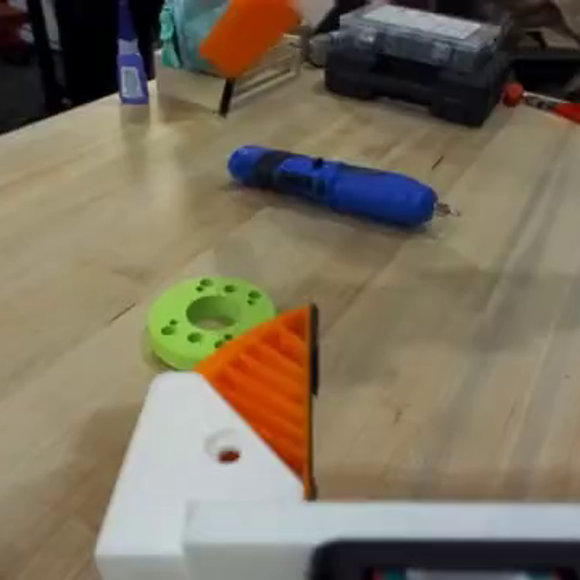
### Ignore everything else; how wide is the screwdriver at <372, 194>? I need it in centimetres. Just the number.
4.4

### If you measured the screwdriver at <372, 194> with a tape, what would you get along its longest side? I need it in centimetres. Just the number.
23.1

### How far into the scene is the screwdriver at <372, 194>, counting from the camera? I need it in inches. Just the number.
21.3

